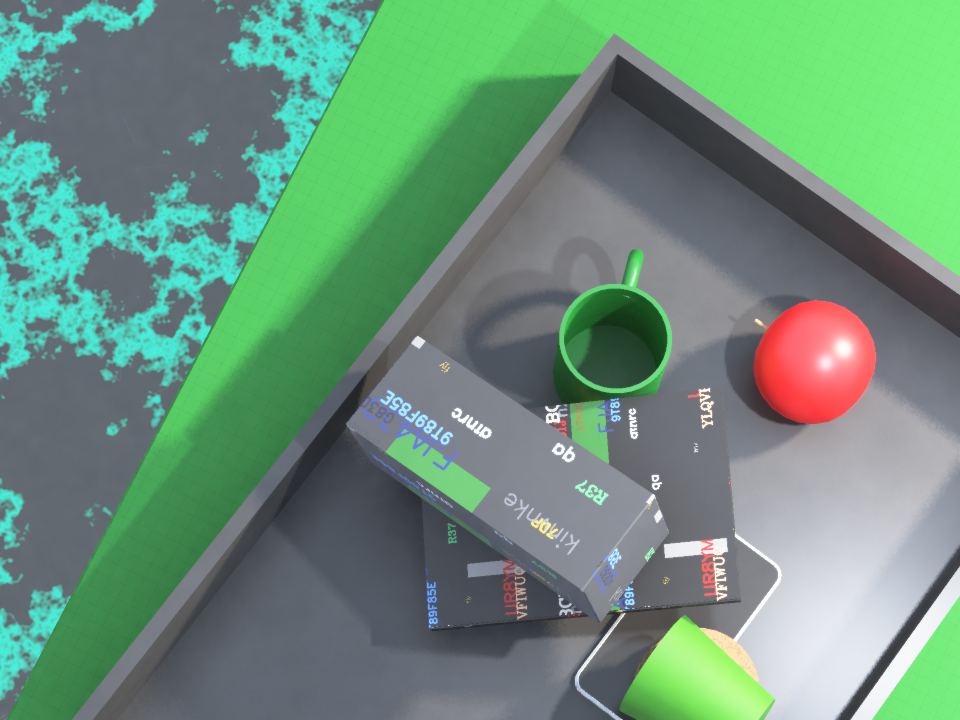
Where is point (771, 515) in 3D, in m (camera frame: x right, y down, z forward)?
(0.195, 0.104, 1.671)

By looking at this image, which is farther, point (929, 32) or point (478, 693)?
point (929, 32)

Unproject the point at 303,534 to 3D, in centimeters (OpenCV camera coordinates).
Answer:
(-11.8, 11.6, 166.4)

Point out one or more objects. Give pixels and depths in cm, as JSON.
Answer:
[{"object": "box", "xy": [509, 478], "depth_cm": 152.9}]

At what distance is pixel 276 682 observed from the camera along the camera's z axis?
164.0 cm

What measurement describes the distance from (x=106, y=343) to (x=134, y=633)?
37.68 inches

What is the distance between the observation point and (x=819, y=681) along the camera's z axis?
64.74 inches

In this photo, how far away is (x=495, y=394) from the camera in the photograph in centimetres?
155.2

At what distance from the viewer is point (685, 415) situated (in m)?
1.591

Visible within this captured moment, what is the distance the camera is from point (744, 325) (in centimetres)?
170.3

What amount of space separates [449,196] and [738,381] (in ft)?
0.776

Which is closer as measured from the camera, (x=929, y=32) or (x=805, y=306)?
(x=805, y=306)

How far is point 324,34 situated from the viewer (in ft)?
8.722

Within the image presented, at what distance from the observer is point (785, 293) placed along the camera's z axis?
67.27 inches

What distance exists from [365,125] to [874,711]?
532 millimetres

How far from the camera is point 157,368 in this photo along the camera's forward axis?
2.567 m

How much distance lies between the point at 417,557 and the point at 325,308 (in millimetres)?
184
